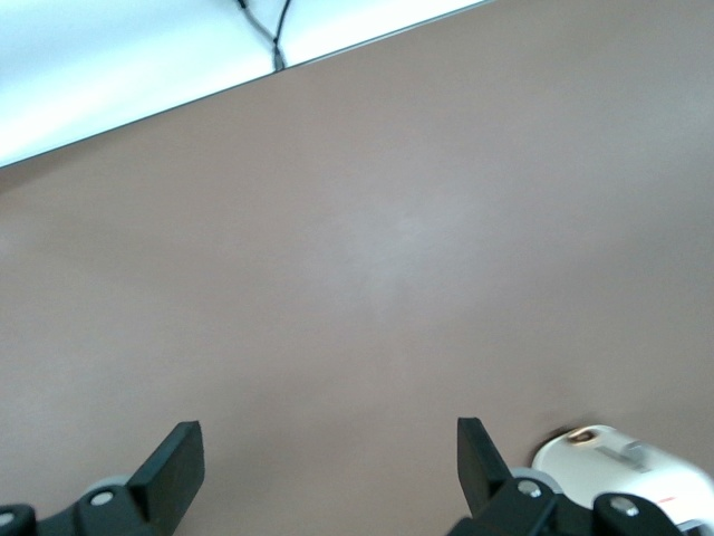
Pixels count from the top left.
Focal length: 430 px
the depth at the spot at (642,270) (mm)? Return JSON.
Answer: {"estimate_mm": 614}
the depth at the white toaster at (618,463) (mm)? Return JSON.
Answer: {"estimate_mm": 475}
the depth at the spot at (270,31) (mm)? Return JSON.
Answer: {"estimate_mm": 587}
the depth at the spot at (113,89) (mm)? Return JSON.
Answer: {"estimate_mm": 564}
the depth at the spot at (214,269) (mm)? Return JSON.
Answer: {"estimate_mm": 565}
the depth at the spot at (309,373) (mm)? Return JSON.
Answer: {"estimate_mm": 565}
